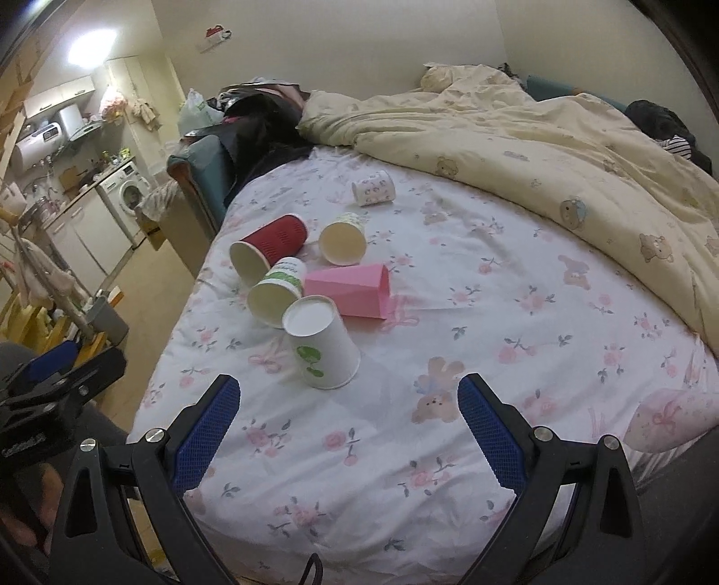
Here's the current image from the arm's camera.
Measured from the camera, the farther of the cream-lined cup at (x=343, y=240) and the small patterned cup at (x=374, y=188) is the small patterned cup.
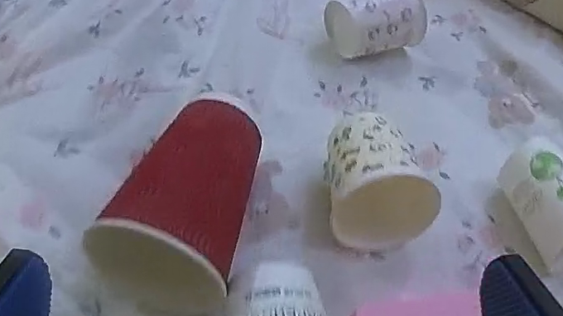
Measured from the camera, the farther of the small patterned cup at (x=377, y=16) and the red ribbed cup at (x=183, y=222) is the small patterned cup.
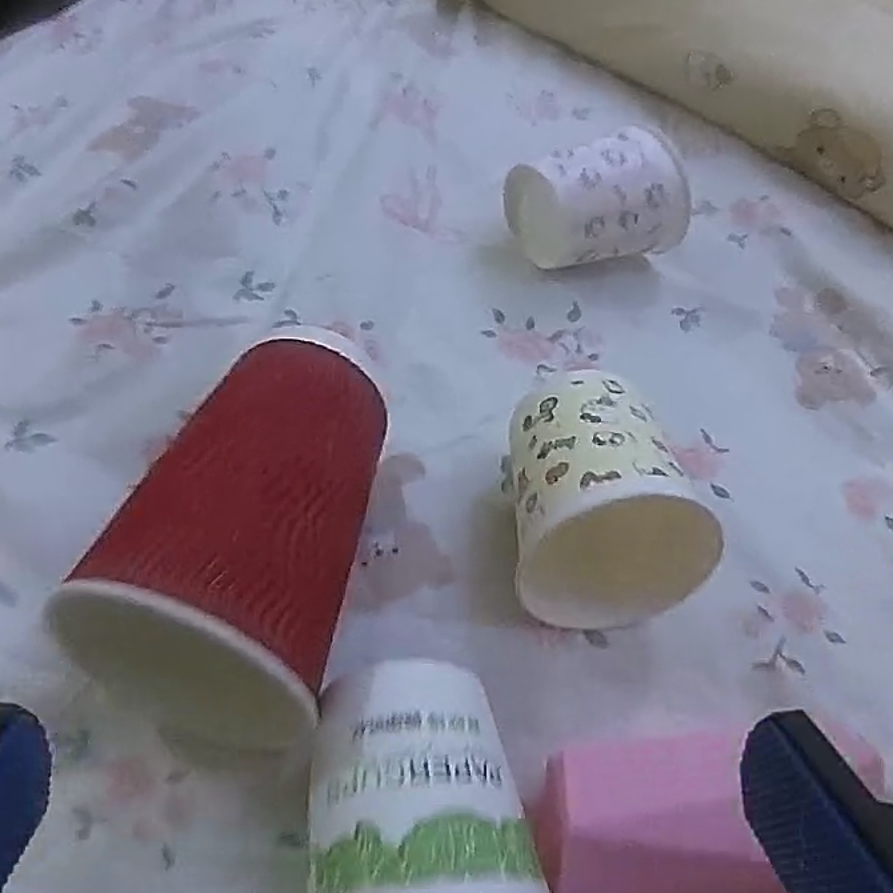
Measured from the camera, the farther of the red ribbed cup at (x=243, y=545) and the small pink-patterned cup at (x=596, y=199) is the small pink-patterned cup.
